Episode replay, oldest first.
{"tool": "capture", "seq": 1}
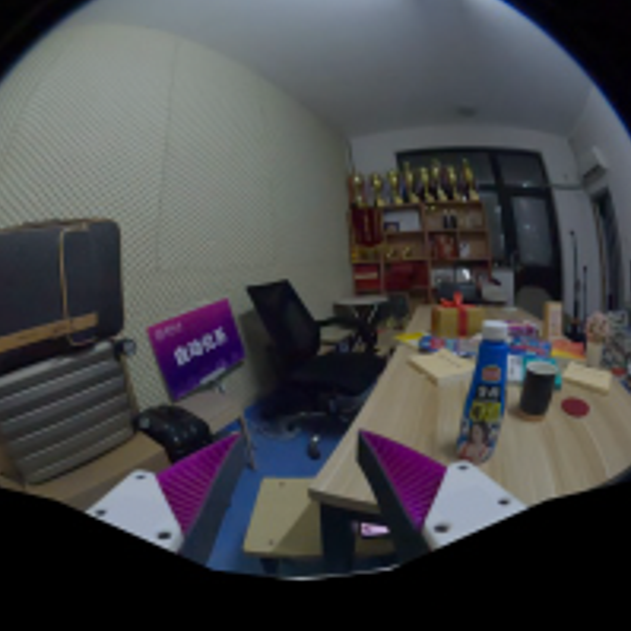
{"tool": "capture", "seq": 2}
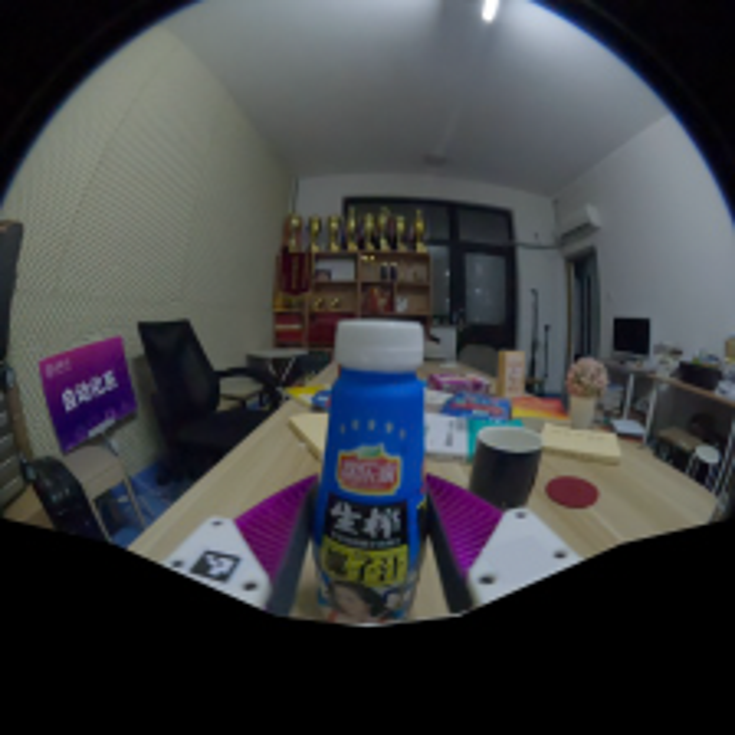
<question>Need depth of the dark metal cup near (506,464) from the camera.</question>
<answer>0.24 metres</answer>
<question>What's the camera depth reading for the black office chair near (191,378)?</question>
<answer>1.29 metres</answer>
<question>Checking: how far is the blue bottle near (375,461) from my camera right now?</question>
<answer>0.11 metres</answer>
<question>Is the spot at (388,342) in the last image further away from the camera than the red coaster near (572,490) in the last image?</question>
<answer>no</answer>
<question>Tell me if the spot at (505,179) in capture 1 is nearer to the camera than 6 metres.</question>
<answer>yes</answer>
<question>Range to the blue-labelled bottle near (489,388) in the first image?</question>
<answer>0.32 metres</answer>
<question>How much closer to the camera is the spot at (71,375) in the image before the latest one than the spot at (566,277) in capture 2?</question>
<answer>2.47 metres</answer>
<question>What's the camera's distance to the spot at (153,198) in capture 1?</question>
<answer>1.12 metres</answer>
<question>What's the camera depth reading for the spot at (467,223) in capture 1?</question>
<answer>2.77 metres</answer>
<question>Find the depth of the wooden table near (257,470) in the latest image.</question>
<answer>0.38 metres</answer>
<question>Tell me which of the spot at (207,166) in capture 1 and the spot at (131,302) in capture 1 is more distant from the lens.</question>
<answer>the spot at (207,166) in capture 1</answer>
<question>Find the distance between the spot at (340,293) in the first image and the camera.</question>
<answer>3.07 metres</answer>
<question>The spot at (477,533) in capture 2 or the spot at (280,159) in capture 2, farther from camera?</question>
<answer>the spot at (280,159) in capture 2</answer>
